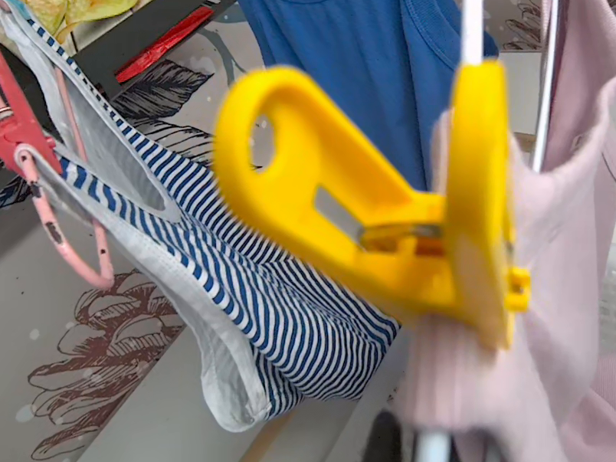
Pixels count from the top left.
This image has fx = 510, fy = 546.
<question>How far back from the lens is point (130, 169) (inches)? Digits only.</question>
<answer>17.5</answer>
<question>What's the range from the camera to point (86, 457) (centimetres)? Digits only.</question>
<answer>71.3</answer>
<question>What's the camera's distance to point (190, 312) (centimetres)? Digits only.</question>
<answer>32.0</answer>
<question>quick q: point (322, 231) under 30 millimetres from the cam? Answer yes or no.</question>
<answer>no</answer>
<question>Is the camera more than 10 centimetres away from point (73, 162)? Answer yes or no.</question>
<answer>yes</answer>
